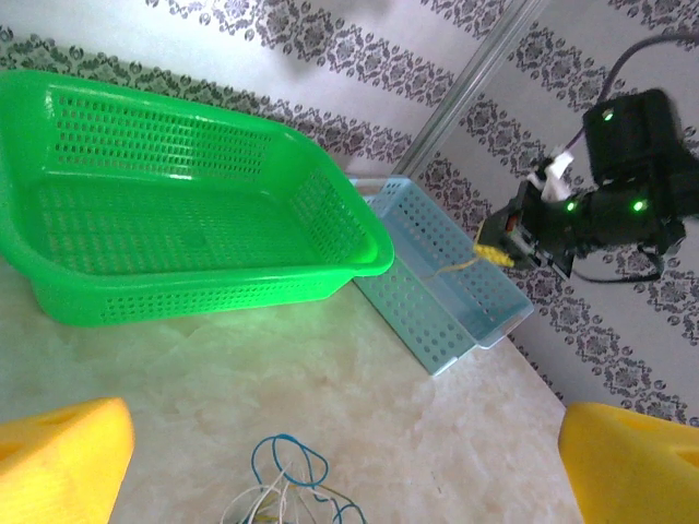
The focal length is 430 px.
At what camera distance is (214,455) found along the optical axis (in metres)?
0.332

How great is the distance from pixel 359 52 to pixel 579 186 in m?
0.402

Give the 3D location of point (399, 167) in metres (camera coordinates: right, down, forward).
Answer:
(0.118, -0.204, 0.893)

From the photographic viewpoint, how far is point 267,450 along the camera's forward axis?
0.356m

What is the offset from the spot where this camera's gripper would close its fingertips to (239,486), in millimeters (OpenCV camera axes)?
(-79, 134, 232)

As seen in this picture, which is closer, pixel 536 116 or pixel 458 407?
pixel 458 407

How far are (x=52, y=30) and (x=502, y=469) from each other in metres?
0.661

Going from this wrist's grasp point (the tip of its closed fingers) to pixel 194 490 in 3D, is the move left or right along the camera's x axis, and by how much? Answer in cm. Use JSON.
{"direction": "left", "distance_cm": 10.7}

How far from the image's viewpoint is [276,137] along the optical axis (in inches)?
22.42

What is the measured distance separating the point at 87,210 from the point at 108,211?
0.019 meters

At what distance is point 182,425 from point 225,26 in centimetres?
44.5

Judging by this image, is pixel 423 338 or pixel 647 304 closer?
pixel 423 338

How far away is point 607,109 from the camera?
367 millimetres

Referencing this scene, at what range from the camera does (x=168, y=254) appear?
0.443 meters

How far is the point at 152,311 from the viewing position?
1.170 feet

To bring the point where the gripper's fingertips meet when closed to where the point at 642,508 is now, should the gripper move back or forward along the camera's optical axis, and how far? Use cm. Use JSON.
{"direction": "back", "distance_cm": 2.3}

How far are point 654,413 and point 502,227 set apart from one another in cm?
43.1

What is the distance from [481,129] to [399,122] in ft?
0.497

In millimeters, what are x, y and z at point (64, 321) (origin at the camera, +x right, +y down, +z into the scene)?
(-218, 44, 335)

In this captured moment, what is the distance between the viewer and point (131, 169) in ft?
1.594

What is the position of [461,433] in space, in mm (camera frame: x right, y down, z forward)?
(136, 191, 486)

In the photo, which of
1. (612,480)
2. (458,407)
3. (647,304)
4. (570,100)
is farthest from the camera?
(570,100)

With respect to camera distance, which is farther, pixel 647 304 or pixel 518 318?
pixel 647 304

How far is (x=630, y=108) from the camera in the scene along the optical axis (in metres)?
0.353

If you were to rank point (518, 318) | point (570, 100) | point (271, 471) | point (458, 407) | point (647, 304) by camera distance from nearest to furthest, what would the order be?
point (271, 471) < point (458, 407) < point (518, 318) < point (647, 304) < point (570, 100)

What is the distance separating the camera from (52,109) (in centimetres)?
40.3

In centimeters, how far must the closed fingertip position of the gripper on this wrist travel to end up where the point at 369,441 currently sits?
35.0
